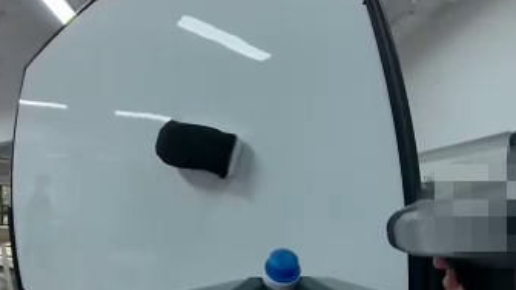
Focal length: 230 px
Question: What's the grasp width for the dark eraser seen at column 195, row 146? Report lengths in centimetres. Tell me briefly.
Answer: Just about 5.5 cm.

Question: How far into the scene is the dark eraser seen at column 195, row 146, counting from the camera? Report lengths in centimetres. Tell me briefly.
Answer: 27.3 cm.

